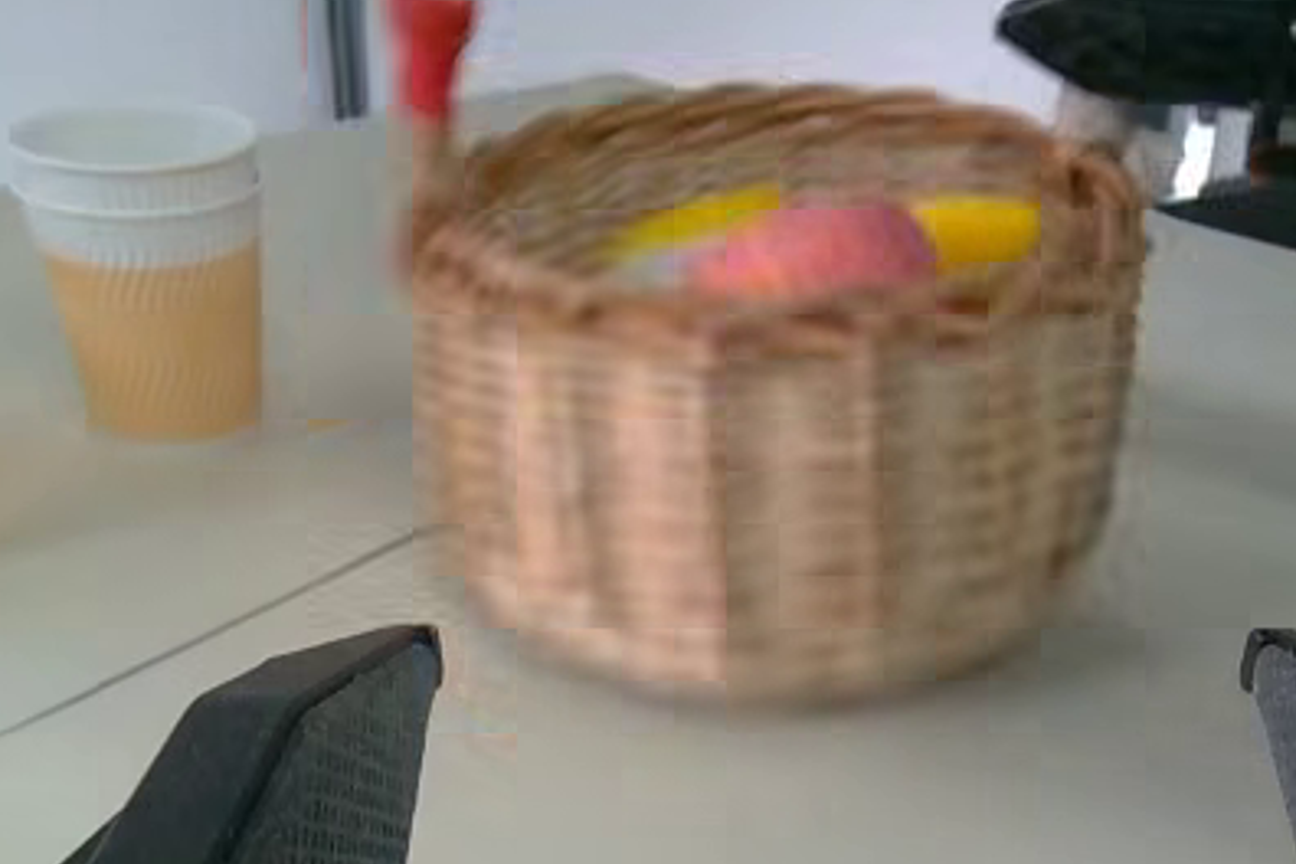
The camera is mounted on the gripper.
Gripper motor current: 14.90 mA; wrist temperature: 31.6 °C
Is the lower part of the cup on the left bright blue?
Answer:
No, it's light orange.
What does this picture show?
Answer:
A blurry wicker basket holding pink and yellow items stands on a pale table beside stacked disposable cups, with black gripper fingers in the foreground.
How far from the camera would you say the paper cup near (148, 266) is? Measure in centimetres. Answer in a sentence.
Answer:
Seen from the camera, the paper cup near (148, 266) lies at a depth of 38.5 centimeters.
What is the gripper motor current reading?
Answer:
14.90 mA
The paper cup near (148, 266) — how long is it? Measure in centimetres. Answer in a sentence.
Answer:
The estimate for the length of the paper cup near (148, 266) is 10.6 centimeters.
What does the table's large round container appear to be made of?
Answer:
It appears to be made of woven wicker.
